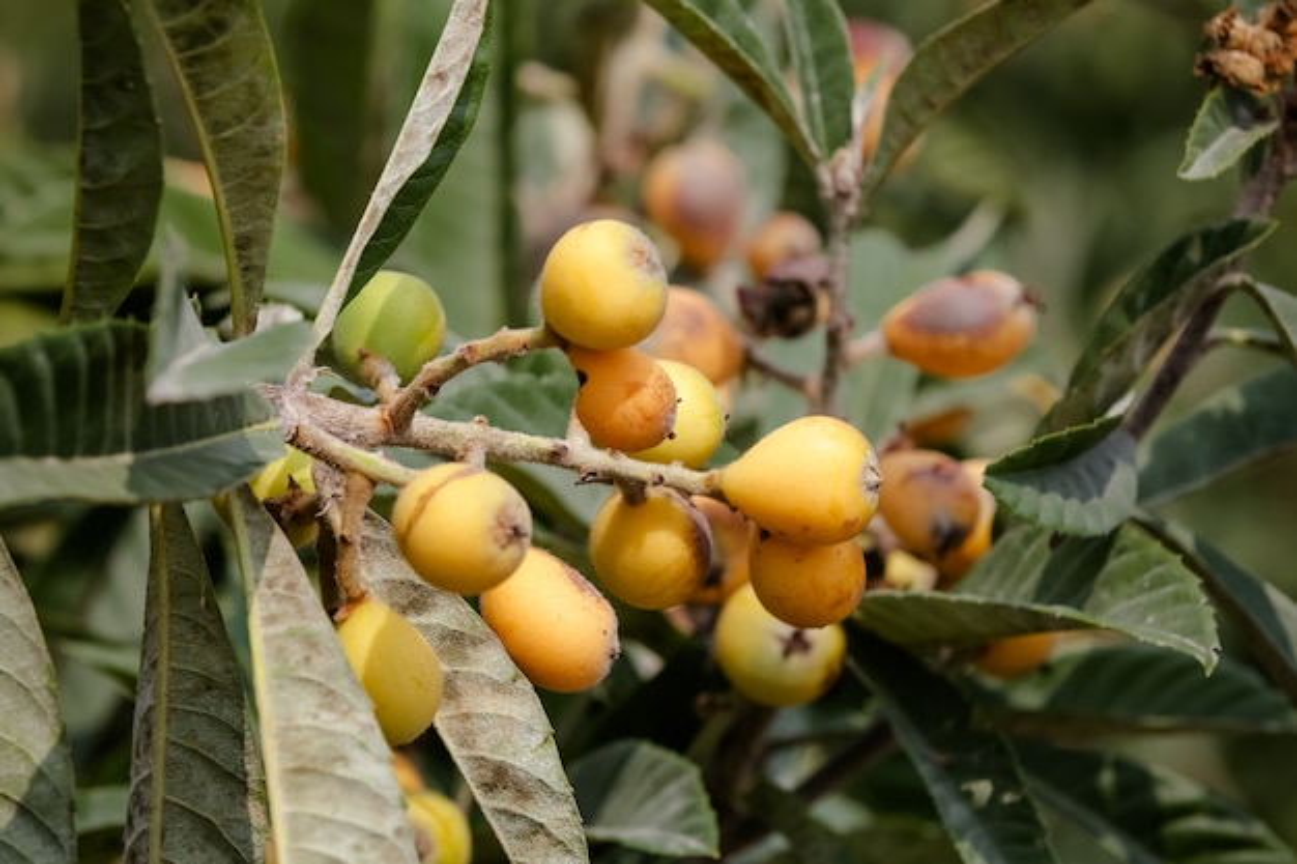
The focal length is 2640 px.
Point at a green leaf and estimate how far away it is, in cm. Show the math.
Pixel: (1148, 318)
Edge pixels: (1047, 429), (1237, 220)
Size in pixels = sqrt((1237 - 1047)^2 + (429 - 220)^2) = 282 px
Real size: about 8.5 cm
Distance from the camera = focal length * real size / size in pixels = 2640 * 8.5 / 282 = 79.6 cm
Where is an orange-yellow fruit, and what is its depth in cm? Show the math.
Pixel: (806, 481)
Edge pixels: (722, 485), (877, 477)
Size in pixels = sqrt((877 - 722)^2 + (485 - 477)^2) = 155 px
Real size: about 4.0 cm
Distance from the camera = focal length * real size / size in pixels = 2640 * 4.0 / 155 = 68.1 cm
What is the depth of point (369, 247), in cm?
71.5
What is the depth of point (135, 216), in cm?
71.6
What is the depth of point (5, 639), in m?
0.684
